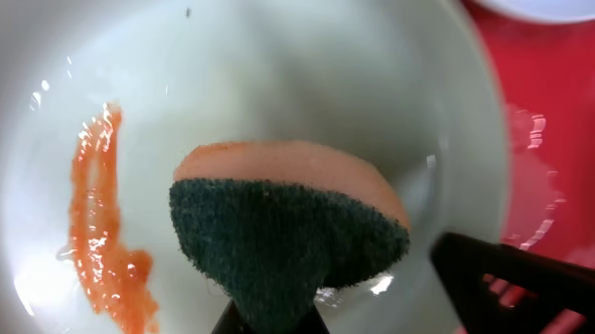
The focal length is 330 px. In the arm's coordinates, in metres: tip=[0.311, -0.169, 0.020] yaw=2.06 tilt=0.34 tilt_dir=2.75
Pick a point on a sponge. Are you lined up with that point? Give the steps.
Sponge: pixel (285, 237)
Where the gripper would land: (251, 256)
Error right in the picture ~ -0.003 m
Error up in the picture ~ 0.029 m
Picture right, in the arm's axes = (cos(yaw), sin(yaw)) = (cos(2.06), sin(2.06)) = (-0.470, 0.883)
Picture up, in the arm's axes = (-sin(yaw), cos(yaw)) = (-0.883, -0.470)
Move = error right * picture right + error up * picture up = -0.003 * (-0.470, 0.883) + 0.029 * (-0.883, -0.470) = (-0.024, -0.016) m
New position = tip + move = (0.311, -0.169) + (-0.024, -0.016) = (0.287, -0.185) m
Distance to move = sqrt((-0.024)**2 + (-0.016)**2) = 0.029 m
Lined up (within 0.02 m)? 0.029 >= 0.02, so no
